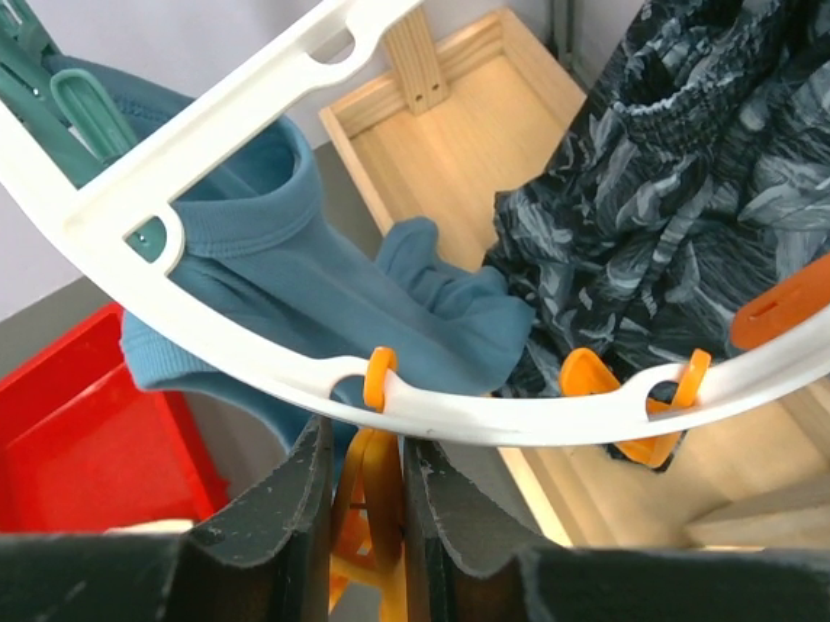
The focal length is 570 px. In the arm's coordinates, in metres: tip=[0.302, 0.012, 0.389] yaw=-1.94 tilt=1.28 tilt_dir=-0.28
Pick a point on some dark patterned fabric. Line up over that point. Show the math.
Dark patterned fabric: pixel (695, 184)
Where the gripper would land: (373, 429)
Error right in the image ≈ 0.125 m
Error up in the image ≈ 0.139 m
Image right, in the arm's axes = (cos(yaw), sin(yaw)) = (cos(-1.94), sin(-1.94)) = (-0.361, -0.933)
Image up, in the arm's axes = (-sin(yaw), cos(yaw)) = (0.933, -0.361)
Move = error right · image right + error up · image up = 0.125 · (-0.361, -0.933) + 0.139 · (0.933, -0.361) = (0.085, -0.167) m
New position = tip + move = (0.302, 0.012) + (0.085, -0.167) = (0.387, -0.155) m
Length of the move = √(0.085² + (-0.167)²) = 0.187 m
Lined up before moving (within 0.02 m)? 0.187 ≥ 0.02, so no
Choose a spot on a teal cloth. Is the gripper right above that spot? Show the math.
Teal cloth: pixel (266, 261)
Where the gripper would land: (373, 429)
Error right in the image ≈ -0.043 m
Error up in the image ≈ 0.066 m
Image right, in the arm's axes = (cos(yaw), sin(yaw)) = (cos(-1.94), sin(-1.94)) = (-0.361, -0.933)
Image up, in the arm's axes = (-sin(yaw), cos(yaw)) = (0.933, -0.361)
Move = error right · image right + error up · image up = -0.043 · (-0.361, -0.933) + 0.066 · (0.933, -0.361) = (0.077, 0.016) m
New position = tip + move = (0.302, 0.012) + (0.077, 0.016) = (0.379, 0.028) m
Length of the move = √(0.077² + 0.016²) = 0.079 m
Lined up (within 0.02 m)? 0.079 ≥ 0.02, so no
